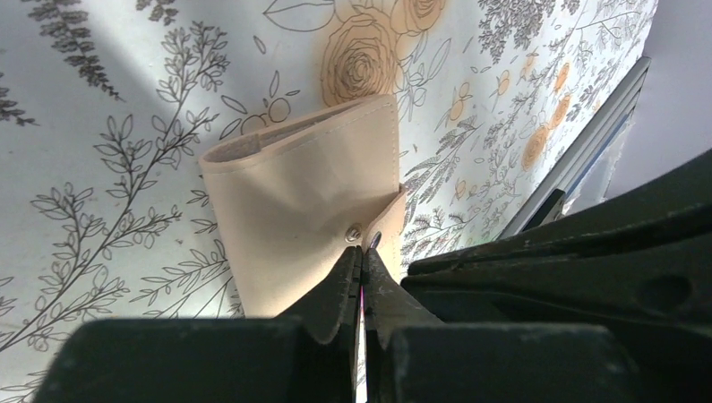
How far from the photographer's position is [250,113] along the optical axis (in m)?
0.121

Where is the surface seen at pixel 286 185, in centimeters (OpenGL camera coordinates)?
(-2.0, 0.5, -11.4)

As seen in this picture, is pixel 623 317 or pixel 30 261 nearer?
pixel 623 317

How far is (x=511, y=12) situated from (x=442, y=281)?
162 millimetres

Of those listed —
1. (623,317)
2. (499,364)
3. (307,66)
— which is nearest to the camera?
(499,364)

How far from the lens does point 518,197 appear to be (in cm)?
33.8

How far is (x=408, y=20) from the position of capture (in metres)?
0.151

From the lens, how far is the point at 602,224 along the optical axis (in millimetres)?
86

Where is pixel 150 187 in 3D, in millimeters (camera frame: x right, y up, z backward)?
(-58, 4, -109)

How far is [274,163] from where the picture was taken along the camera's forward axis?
0.109 meters

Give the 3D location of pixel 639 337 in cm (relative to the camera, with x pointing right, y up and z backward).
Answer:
(5.4, -2.6, -7.1)

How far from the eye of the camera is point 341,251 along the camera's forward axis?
0.143 metres

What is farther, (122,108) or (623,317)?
(122,108)

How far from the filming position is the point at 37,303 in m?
0.102

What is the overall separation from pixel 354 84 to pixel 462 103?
0.272 feet

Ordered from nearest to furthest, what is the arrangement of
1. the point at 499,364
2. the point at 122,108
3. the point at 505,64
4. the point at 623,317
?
the point at 499,364
the point at 623,317
the point at 122,108
the point at 505,64

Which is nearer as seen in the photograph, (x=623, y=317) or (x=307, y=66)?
(x=623, y=317)

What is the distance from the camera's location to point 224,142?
0.118 metres

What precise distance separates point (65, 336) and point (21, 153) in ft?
0.183

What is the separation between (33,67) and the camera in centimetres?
8.2

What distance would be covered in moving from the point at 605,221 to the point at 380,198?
0.076 metres

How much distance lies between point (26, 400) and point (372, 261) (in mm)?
107

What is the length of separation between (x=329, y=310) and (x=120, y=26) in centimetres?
8.0
